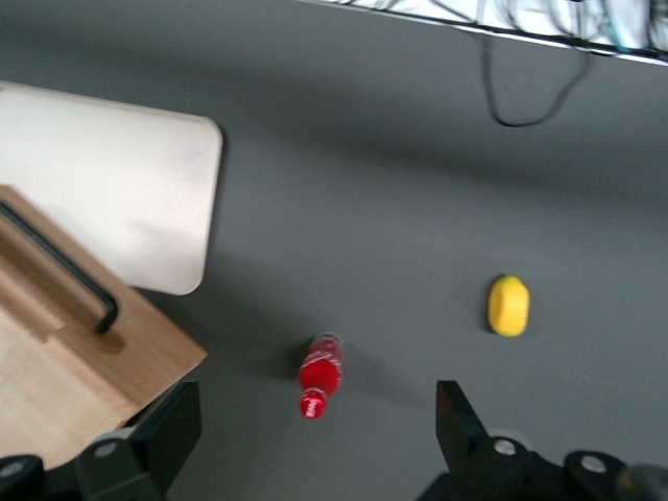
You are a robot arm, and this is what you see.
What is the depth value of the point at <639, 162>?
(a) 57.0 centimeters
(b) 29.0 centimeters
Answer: (a)
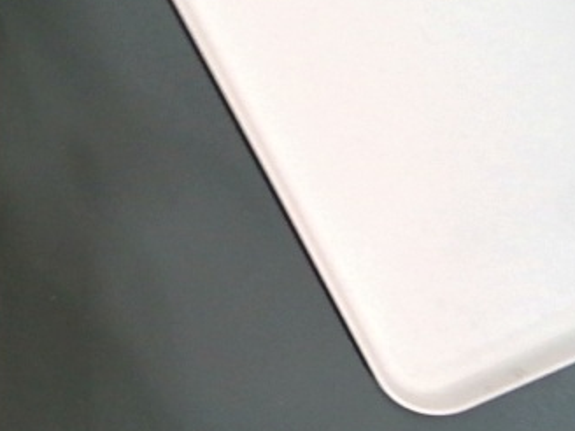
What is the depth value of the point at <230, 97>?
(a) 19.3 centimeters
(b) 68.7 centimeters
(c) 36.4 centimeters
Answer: (c)
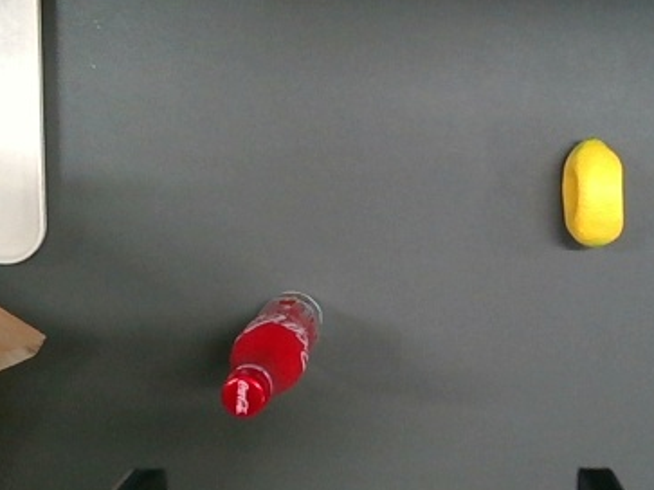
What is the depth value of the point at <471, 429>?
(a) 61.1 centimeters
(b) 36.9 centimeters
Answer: (a)
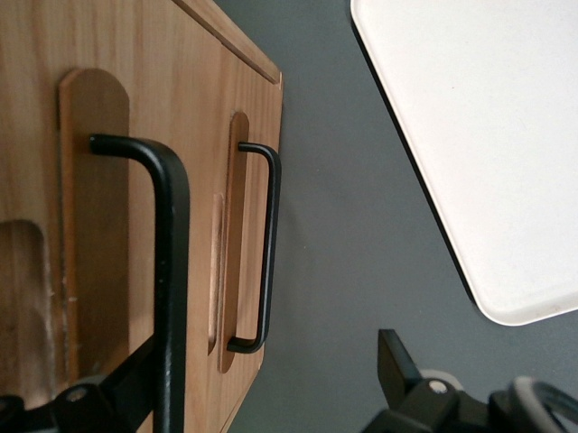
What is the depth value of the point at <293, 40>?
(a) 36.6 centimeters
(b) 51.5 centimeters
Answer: (a)
